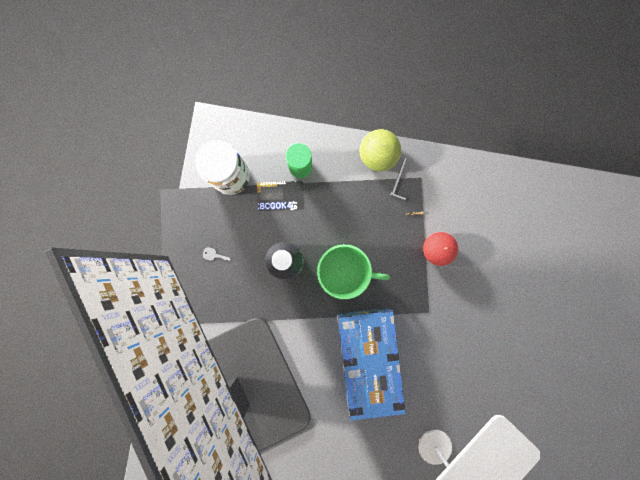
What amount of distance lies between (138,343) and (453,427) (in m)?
0.610

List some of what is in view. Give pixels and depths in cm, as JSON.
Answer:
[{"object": "monitor", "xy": [179, 369], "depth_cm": 56.3}, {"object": "mug", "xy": [346, 272], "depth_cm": 85.2}]

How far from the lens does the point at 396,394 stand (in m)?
0.781

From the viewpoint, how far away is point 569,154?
1649mm

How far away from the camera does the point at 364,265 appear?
847mm

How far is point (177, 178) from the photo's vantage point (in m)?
1.630

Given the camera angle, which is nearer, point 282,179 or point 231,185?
point 231,185

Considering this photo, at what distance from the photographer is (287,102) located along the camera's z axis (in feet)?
5.414

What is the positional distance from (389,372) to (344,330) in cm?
10.4

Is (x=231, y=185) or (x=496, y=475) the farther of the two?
(x=231, y=185)

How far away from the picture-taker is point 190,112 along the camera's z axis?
5.396 feet

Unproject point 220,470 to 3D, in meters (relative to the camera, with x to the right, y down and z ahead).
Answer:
(-0.117, 0.271, 0.540)

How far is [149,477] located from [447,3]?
1.774 meters

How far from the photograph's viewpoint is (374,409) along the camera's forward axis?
0.779 m

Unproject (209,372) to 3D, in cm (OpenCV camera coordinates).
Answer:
(-16.0, 19.1, 66.5)

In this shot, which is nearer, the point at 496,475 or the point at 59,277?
the point at 59,277

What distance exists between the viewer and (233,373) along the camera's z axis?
834mm

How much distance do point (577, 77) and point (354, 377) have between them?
1490 millimetres
